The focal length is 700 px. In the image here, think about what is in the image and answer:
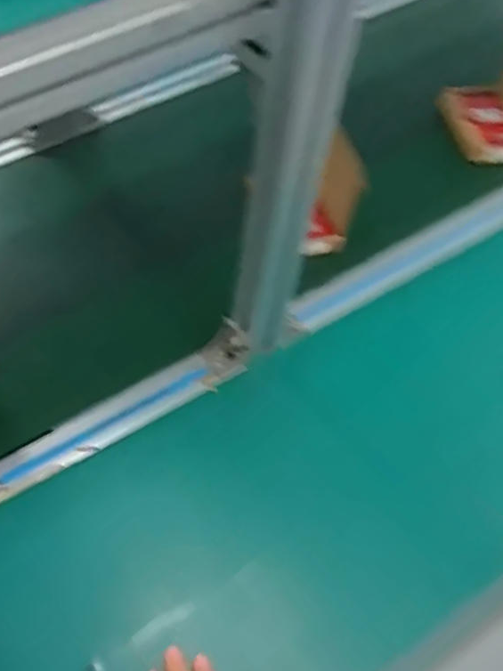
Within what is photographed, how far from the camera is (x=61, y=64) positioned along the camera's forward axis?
0.400m

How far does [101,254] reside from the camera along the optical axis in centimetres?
84.9

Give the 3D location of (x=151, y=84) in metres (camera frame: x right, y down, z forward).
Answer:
(-0.149, -0.366, 1.008)

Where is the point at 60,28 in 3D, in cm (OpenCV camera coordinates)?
(-11.0, -17.6, 38.7)

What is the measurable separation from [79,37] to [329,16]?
161 millimetres

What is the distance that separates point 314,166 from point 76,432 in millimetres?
347

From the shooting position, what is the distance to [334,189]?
0.800 m

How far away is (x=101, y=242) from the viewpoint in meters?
0.861

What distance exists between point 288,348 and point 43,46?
0.442 metres

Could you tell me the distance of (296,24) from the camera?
0.464m

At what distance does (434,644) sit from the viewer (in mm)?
1367

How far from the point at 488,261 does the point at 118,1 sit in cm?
59.9

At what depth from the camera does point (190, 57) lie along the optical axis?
101.4cm

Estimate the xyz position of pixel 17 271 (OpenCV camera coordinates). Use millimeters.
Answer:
(-285, -77, 809)

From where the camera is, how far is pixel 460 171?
38.86 inches

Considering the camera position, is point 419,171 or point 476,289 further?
point 419,171

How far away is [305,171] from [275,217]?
4.8 cm

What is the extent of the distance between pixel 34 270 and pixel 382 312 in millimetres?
407

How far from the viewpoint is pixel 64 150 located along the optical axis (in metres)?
0.943
